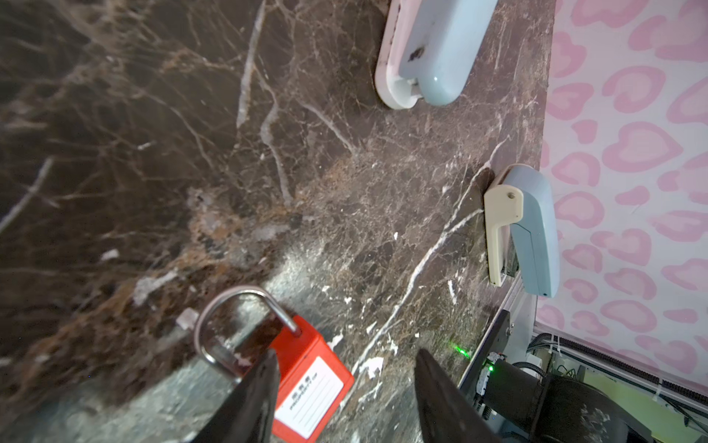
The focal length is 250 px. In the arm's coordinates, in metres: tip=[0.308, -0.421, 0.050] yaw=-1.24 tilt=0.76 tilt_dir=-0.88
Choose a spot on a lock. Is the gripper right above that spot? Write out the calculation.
Lock: pixel (315, 379)
Spot straight below the gripper: (308, 334)
Gap right in the image ~ 0.001 m
Gap up in the image ~ -0.021 m
Image right, in the arm's axes = (cos(yaw), sin(yaw)) = (cos(-1.24), sin(-1.24)) = (0.325, -0.946)
Image up, in the arm's axes = (-sin(yaw), cos(yaw)) = (0.946, 0.325)
Move = gap right * image right + gap up * image up = 0.001 * (0.325, -0.946) + (-0.021) * (0.946, 0.325) = (-0.020, -0.008) m
Target = tip + move = (0.308, -0.421) + (-0.020, -0.008) = (0.288, -0.429) m
Distance to move = sqrt((-0.020)**2 + (-0.008)**2) = 0.022 m
Lined up (within 0.02 m)? 0.022 >= 0.02, so no
